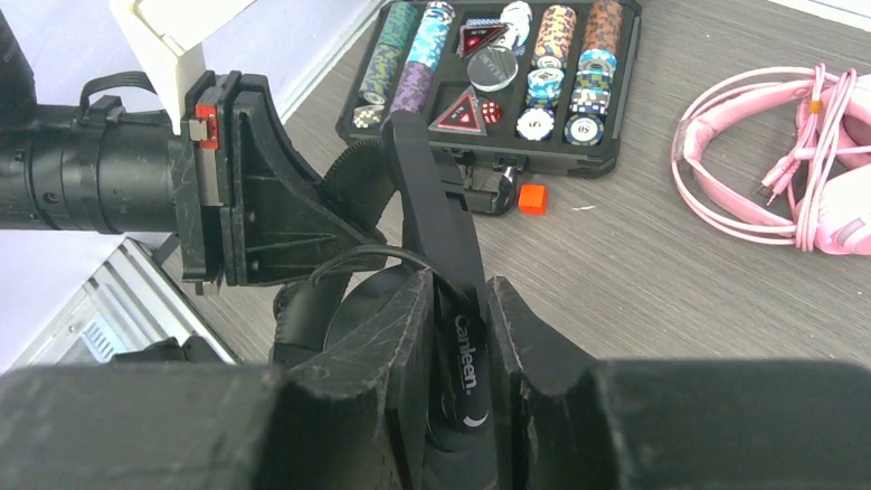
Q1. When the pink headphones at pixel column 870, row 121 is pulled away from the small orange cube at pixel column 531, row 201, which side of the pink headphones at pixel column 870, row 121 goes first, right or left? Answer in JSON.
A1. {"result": "right"}

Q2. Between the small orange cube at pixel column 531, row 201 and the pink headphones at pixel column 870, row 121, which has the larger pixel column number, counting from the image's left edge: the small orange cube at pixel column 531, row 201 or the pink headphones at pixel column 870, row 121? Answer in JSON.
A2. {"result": "the pink headphones"}

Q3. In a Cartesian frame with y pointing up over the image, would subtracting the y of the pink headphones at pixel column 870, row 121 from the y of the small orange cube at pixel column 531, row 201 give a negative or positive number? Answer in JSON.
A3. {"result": "negative"}

